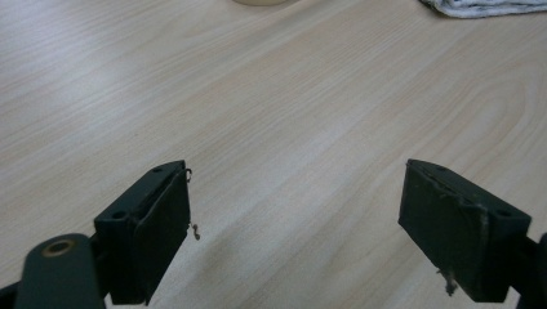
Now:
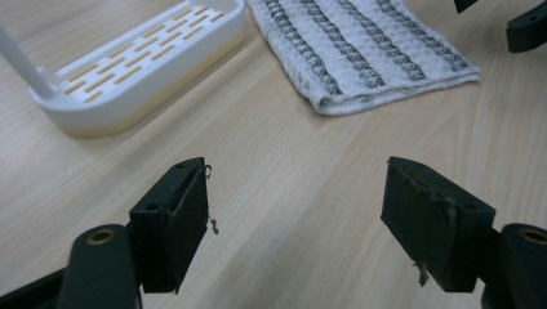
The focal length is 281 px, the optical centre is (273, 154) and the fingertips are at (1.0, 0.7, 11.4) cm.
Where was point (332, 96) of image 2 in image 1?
[451, 0]
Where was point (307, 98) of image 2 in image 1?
[427, 2]
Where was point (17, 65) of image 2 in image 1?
out of view
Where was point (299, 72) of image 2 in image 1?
out of view
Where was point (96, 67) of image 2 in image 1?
out of view
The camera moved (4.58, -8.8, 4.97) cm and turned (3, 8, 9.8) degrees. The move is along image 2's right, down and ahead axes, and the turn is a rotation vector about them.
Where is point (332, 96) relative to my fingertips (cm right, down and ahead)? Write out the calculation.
Match in image 1: (451, 0)
Lens distortion: small
Without the rotation = (451, 0) rotated by (-3, -8, -9.8) degrees = (372, 6)
Disparity in y = 6 - 96 = -90 px
Pixels from centre = 6 - 154 = -148 px
Depth = (focal length * move down - pixels from centre * move ahead) / disparity = (281 * (-8.8) - (-148) * 4.97) / (-90) = (-2472.8 - (-735.56)) / (-90) = -1737.24 / (-90) = 19.3 cm
Right of the camera = (x - centre x) * depth / focal length = (332 - 273) * 19.3 / 281 = 4.1 cm
Down from the camera = (y - centre y) * depth / focal length = (96 - 154) * 19.3 / 281 = -4.0 cm
From the fingertips = (right, down, depth) - fingertips = (4.1, -4.0, 19.3) - (1.0, 0.7, 11.4) = (3.1, -4.7, 7.9) cm
If I closed now, would that point be between the fingertips? no
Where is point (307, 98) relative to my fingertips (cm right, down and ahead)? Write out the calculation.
Match in image 1: (427, 2)
Lens distortion: small
Without the rotation = (427, 2) rotated by (-3, -8, -9.8) degrees = (352, 10)
Disparity in y = 10 - 98 = -88 px
Pixels from centre = 10 - 154 = -144 px
Depth = (focal length * move down - pixels from centre * move ahead) / disparity = (281 * (-8.8) - (-144) * 4.97) / (-88) = (-2472.8 - (-715.68)) / (-88) = -1757.12 / (-88) = 20.0 cm
Right of the camera = (x - centre x) * depth / focal length = (307 - 273) * 20.0 / 281 = 2.4 cm
Down from the camera = (y - centre y) * depth / focal length = (98 - 154) * 20.0 / 281 = -4.0 cm
From the fingertips = (right, down, depth) - fingertips = (2.4, -4.0, 20.0) - (1.0, 0.7, 11.4) = (1.4, -4.7, 8.6) cm
If I closed now, would that point be between the fingertips? no
